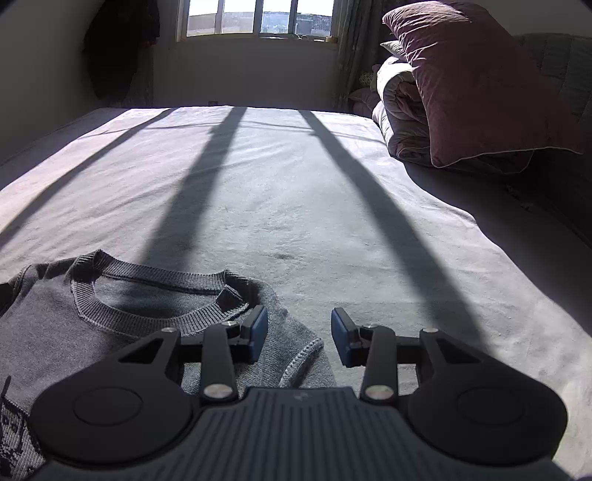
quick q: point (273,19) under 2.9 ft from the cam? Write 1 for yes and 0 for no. 0
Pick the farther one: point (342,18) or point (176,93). point (176,93)
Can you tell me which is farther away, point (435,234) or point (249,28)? point (249,28)
